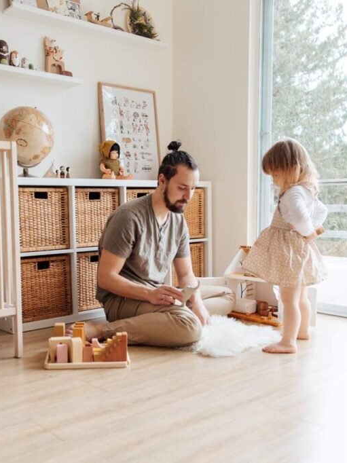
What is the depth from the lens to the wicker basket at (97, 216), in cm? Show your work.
Opposite edges: (95, 187), (95, 246)
Physical span parallel to the image plane ≈ 31.4 cm
Apparent span = 246 - 187 = 59 px
Focal length ≈ 480 px
Depth = focal length × physical span / apparent span = 480 × 31.4 / 59 = 255.5 cm
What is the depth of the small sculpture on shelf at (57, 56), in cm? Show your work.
Opposite edges: (45, 37), (60, 75)
Physical span parallel to the image plane ≈ 23.9 cm
Apparent span = √((60 - 45)² + (75 - 37)²) = 41 px
Depth = focal length × physical span / apparent span = 480 × 23.9 / 41 = 279.8 cm
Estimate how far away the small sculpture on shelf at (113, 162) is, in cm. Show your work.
Opposite edges: (114, 141), (114, 179)
Physical span parallel to the image plane ≈ 22.6 cm
Apparent span = 179 - 141 = 38 px
Depth = focal length × physical span / apparent span = 480 × 22.6 / 38 = 285.5 cm
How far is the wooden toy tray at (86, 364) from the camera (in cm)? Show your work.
Opposite edges: (43, 361), (130, 364)
Physical span parallel to the image plane ≈ 30.9 cm
Apparent span = √((130 - 43)² + (364 - 361)²) = 87 px
Depth = focal length × physical span / apparent span = 480 × 30.9 / 87 = 170.5 cm
